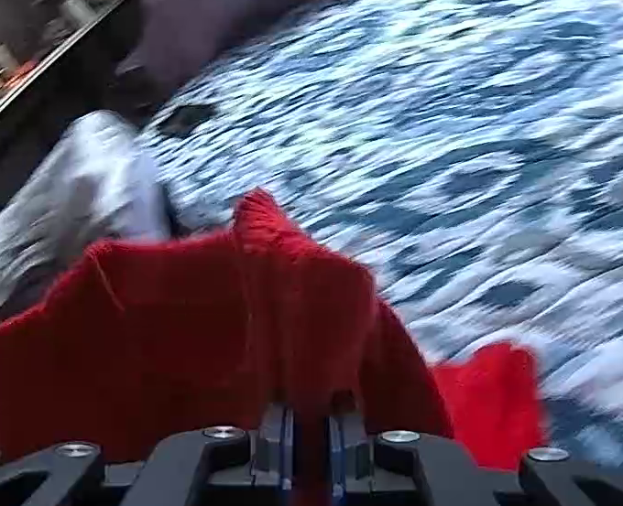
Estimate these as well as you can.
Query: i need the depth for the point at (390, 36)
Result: Approximately 72.6 cm.
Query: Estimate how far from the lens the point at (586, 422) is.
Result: Roughly 26.4 cm from the viewpoint.
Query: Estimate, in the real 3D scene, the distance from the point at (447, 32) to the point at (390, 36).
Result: Close to 9.5 cm.
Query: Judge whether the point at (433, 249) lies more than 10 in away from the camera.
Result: yes
